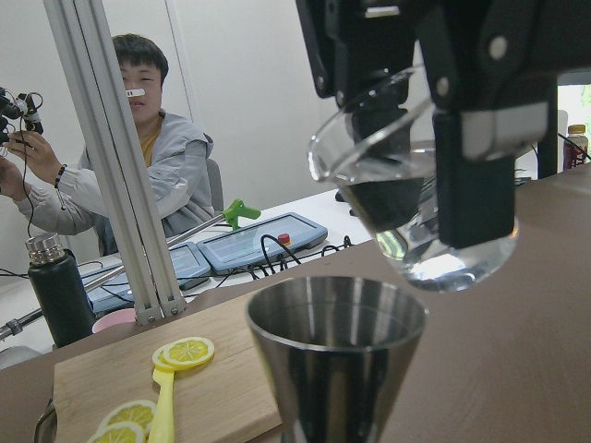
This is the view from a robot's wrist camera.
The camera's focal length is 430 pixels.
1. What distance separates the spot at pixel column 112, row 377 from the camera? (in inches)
19.0 inches.
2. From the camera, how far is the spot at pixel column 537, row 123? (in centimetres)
Looks like 11.2 centimetres.
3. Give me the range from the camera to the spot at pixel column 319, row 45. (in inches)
The camera is 7.2 inches from the spot at pixel column 319, row 45.
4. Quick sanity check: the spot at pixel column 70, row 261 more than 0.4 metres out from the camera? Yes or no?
yes
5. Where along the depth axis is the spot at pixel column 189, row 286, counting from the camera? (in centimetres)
About 93.0 centimetres from the camera.
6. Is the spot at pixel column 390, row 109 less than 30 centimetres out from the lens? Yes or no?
yes
